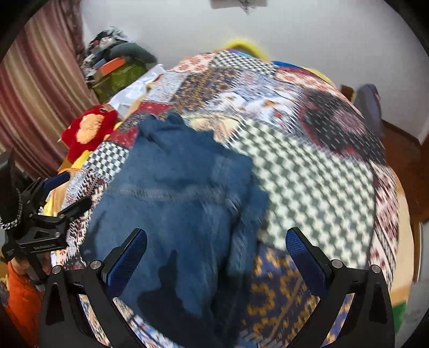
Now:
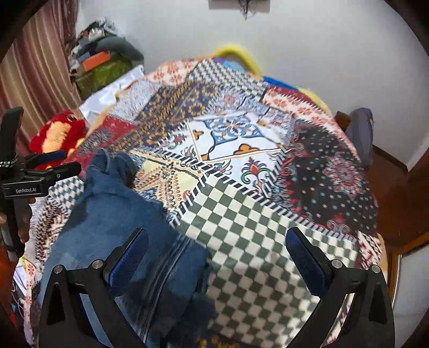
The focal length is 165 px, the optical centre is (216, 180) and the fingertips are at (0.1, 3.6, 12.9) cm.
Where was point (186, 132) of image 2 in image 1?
[221, 98]
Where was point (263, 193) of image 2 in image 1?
[289, 131]
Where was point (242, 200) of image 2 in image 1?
[274, 134]
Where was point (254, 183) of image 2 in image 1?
[281, 124]
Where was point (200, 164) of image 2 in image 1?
[239, 113]
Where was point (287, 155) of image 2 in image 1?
[301, 107]
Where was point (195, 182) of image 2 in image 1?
[236, 123]
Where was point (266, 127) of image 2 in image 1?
[282, 91]
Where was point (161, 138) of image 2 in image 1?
[201, 105]
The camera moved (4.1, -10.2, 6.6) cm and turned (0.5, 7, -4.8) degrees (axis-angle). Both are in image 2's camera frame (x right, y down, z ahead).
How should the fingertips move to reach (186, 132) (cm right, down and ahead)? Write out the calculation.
In image 1: (221, 98)
Lens distortion: too large to triangulate
Depth ≈ 29.6 cm
Right of the camera ≈ -5.6 cm
Down from the camera ≈ -9.0 cm
From the fingertips = (right, down, depth) − fingertips = (-5.6, -9.0, 29.6) − (0.1, 3.6, 12.9) = (-5.7, -12.6, 16.7) cm
Between the fingers? no
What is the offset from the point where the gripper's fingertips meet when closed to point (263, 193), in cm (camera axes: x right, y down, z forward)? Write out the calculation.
In image 1: (289, 131)
Lens distortion: too large to triangulate
Depth ≈ 23.4 cm
Right of the camera ≈ 6.9 cm
Down from the camera ≈ 2.0 cm
From the fingertips = (right, down, depth) − fingertips = (6.9, 2.0, 23.4) − (0.1, 3.6, 12.9) = (6.8, -1.6, 10.5) cm
Between the fingers? no
